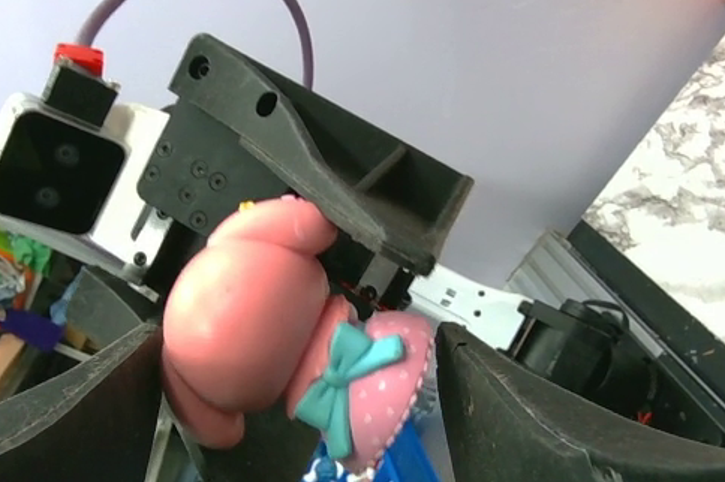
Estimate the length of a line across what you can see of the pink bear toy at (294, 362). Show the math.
Physical span: about 5.9 cm
Edge pixels: (192, 260), (382, 450)
Apparent span = sqrt((382 - 192)^2 + (450 - 260)^2) = 269 px
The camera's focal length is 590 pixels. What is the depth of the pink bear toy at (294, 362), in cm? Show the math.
Distance = focal length * physical span / apparent span = 590 * 5.9 / 269 = 12.9 cm
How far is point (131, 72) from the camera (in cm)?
67.1
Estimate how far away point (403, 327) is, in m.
0.129
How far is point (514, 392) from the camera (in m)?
0.096
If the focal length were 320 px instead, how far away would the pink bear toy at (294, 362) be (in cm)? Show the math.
Distance = focal length * physical span / apparent span = 320 * 5.9 / 269 = 7.0 cm
